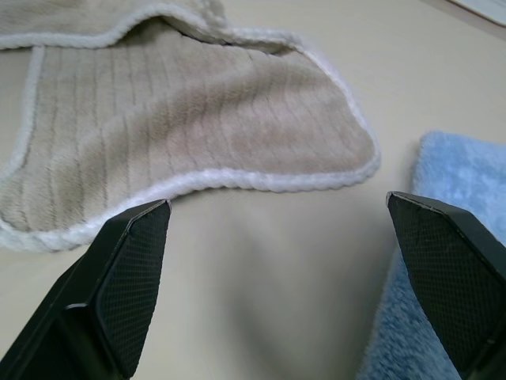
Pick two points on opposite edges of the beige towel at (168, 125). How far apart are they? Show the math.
Real size ≈ 21.8 cm
Opposite edges: (24, 125), (365, 125)
Size in pixels = 365 - 24 = 341 px
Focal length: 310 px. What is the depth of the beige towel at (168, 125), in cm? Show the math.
Distance from the camera = focal length * real size / size in pixels = 310 * 21.8 / 341 = 19.8 cm
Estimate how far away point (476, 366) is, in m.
0.063
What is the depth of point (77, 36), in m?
0.243
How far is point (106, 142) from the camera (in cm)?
17.8
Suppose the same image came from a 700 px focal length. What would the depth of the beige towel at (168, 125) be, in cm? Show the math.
Distance from the camera = focal length * real size / size in pixels = 700 * 21.8 / 341 = 44.8 cm
